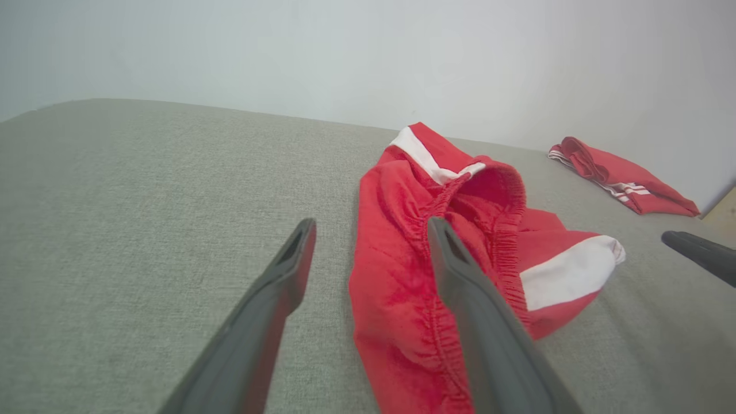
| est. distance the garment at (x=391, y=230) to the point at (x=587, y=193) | 0.345 meters |
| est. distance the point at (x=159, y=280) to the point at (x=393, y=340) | 0.149 meters |
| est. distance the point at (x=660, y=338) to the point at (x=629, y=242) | 0.135 meters |
